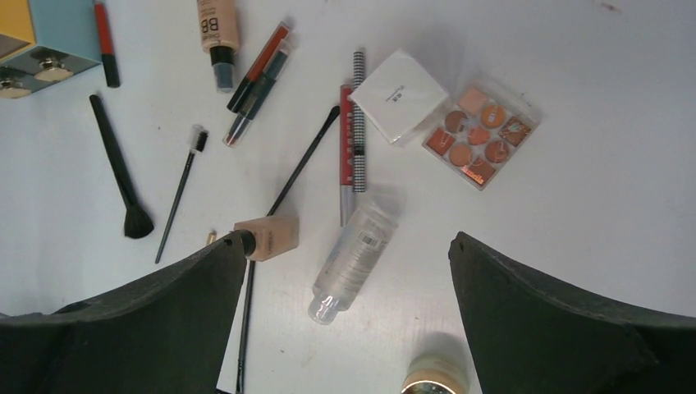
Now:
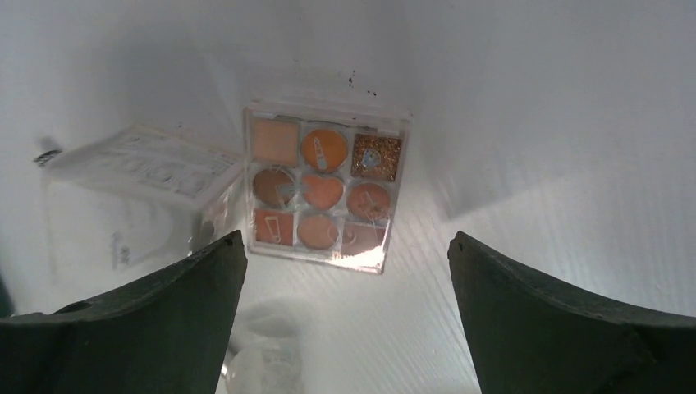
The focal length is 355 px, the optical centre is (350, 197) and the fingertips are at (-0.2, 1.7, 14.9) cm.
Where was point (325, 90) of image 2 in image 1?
[510, 92]
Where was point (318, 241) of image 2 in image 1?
[457, 160]
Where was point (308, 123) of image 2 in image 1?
[494, 101]
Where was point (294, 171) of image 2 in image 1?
[471, 118]
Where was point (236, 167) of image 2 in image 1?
[446, 99]
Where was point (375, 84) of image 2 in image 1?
[533, 102]
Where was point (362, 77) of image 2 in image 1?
[529, 96]
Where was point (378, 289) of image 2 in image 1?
[476, 199]
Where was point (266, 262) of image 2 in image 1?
[425, 156]
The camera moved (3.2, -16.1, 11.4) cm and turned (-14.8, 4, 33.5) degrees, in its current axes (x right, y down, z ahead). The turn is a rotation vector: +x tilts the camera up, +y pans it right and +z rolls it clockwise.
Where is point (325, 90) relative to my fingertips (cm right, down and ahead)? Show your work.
In image 1: (510, 92)
Lens distortion: small
Corrected for the turn = (510, 92) rotated by (14.8, -4, -33.5) degrees = (381, -87)
Shift in y = -87 - 90 = -177 px
Pixels from centre = -87 - 197 = -284 px
Depth = (focal length * move down - pixels from centre * move ahead) / shift = (355 * (-16.1) - (-284) * 11.4) / (-177) = (-5715.5 - (-3237.6)) / (-177) = -2477.9 / (-177) = 14.0 cm
Right of the camera = (x - centre x) * depth / focal length = (325 - 350) * 14.0 / 355 = -1.0 cm
Down from the camera = (y - centre y) * depth / focal length = (90 - 197) * 14.0 / 355 = -4.2 cm
From the fingertips = (right, down, depth) - fingertips = (-1.0, -4.2, 14.0) - (-0.2, 1.7, 14.9) = (-0.8, -5.9, -0.9) cm
Between the fingers? no
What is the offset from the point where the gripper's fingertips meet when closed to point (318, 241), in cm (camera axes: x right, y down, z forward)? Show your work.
In image 1: (457, 160)
Lens distortion: small
Corrected for the turn = (457, 160) rotated by (14.8, -4, -33.5) degrees = (372, 18)
Shift in y = 18 - 241 = -223 px
Pixels from centre = 18 - 197 = -179 px
Depth = (focal length * move down - pixels from centre * move ahead) / shift = (355 * (-16.1) - (-179) * 11.4) / (-223) = (-5715.5 - (-2040.6)) / (-223) = -3674.9 / (-223) = 16.5 cm
Right of the camera = (x - centre x) * depth / focal length = (318 - 350) * 16.5 / 355 = -1.5 cm
Down from the camera = (y - centre y) * depth / focal length = (241 - 197) * 16.5 / 355 = 2.0 cm
From the fingertips = (right, down, depth) - fingertips = (-1.5, 2.0, 16.5) - (-0.2, 1.7, 14.9) = (-1.3, 0.3, 1.6) cm
Between the fingers? maybe
